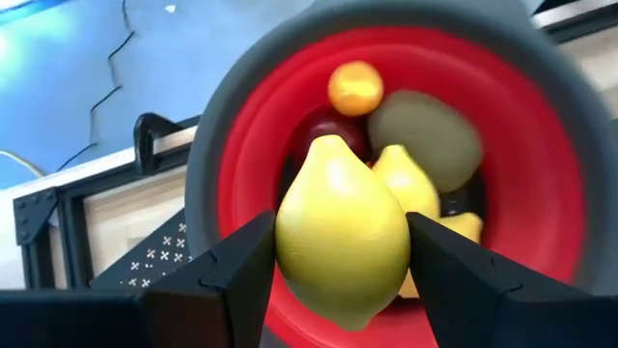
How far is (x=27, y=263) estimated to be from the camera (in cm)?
37.4

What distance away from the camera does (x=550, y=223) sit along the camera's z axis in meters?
0.154

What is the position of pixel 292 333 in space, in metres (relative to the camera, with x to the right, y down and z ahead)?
(-0.009, 0.078, 0.155)

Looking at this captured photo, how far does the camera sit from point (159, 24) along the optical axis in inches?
56.52

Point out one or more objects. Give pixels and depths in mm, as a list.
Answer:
- red bowl (541, 145): 159 mm

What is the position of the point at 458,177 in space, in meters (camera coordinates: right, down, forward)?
(0.083, 0.000, 0.176)

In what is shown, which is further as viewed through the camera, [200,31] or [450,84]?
[200,31]

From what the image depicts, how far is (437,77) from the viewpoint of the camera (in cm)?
17.8

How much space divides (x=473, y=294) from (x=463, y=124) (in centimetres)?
12.9

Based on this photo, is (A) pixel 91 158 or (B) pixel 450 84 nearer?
(B) pixel 450 84

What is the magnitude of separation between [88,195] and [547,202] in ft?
1.544

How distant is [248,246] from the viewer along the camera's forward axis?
80mm

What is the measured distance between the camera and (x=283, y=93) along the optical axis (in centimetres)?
18.2

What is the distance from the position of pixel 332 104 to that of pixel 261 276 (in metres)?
0.130

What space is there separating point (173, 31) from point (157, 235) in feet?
4.817

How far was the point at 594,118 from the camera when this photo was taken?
136mm

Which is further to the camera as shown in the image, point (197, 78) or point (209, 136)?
point (197, 78)

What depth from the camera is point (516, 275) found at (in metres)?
0.063
